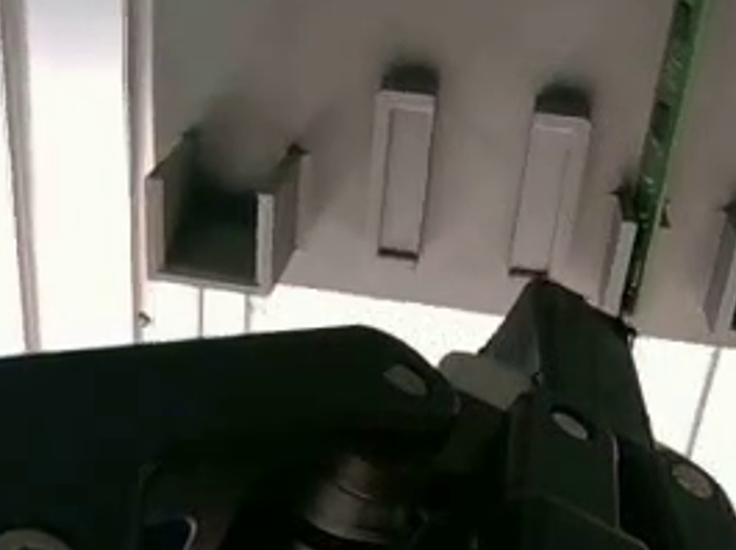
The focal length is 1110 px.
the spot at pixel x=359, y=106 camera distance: 35.1 centimetres.
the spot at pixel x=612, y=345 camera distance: 15.8 centimetres.
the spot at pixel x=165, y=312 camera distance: 40.1 centimetres.
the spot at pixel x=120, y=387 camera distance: 9.7 centimetres.
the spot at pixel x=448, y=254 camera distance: 36.6 centimetres.
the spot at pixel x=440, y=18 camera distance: 33.6 centimetres.
